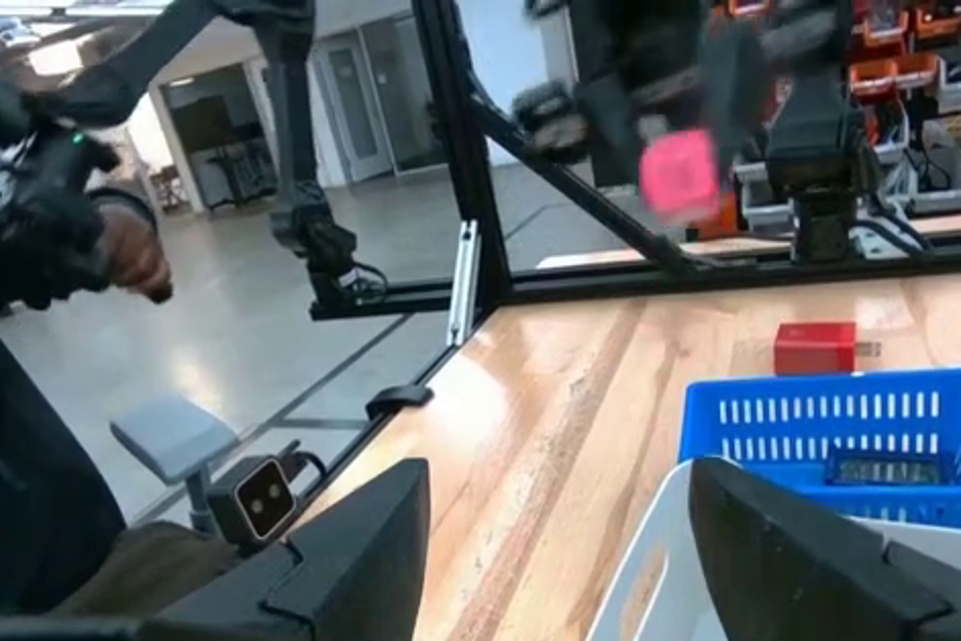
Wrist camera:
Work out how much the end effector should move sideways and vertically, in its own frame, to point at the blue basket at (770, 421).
You'd move 151 mm right and 107 mm down.

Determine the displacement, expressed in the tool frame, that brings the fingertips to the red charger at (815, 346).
You'd move 219 mm right, 93 mm down and 352 mm forward.

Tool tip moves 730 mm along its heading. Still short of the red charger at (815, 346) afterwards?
no

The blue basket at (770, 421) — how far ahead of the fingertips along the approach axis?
Something like 255 mm.

